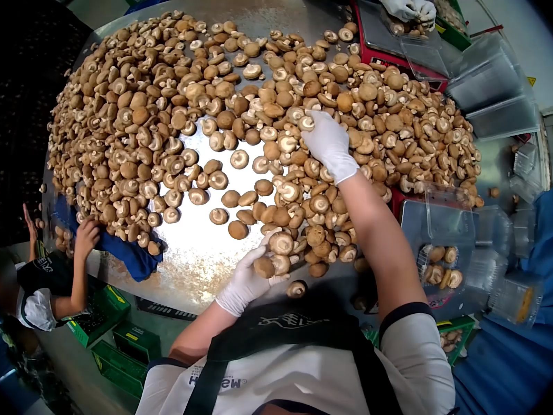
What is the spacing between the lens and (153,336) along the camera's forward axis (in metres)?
1.296

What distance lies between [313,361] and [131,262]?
0.493 metres

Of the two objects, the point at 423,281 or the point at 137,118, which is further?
the point at 137,118

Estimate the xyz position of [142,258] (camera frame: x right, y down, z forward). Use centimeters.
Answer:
(-35.8, 13.7, 47.3)

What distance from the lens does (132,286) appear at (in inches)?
19.93

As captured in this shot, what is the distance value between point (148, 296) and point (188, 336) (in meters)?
0.265

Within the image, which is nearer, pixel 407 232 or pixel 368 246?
pixel 368 246

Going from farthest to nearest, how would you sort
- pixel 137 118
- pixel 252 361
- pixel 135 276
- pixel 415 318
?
pixel 135 276 → pixel 137 118 → pixel 252 361 → pixel 415 318

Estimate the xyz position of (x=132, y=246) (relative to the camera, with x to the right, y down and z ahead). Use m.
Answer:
(-0.388, 0.106, 0.469)

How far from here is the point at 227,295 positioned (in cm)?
37.5

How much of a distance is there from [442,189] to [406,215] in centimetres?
18.2

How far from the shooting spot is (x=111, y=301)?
1293 millimetres

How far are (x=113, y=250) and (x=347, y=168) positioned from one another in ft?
2.000

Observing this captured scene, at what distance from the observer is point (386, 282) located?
10.76 inches

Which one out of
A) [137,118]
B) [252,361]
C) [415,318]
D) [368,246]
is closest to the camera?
[415,318]

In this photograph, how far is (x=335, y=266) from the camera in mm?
514

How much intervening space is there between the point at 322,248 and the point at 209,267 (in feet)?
0.926

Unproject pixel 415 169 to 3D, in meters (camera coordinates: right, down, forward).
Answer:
(0.318, -0.087, 0.406)

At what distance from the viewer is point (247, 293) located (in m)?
0.380

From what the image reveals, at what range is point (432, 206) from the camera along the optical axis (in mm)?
375

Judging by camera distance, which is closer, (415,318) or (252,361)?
(415,318)

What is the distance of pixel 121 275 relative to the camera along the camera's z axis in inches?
19.86

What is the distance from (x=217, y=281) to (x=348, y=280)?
1.150ft
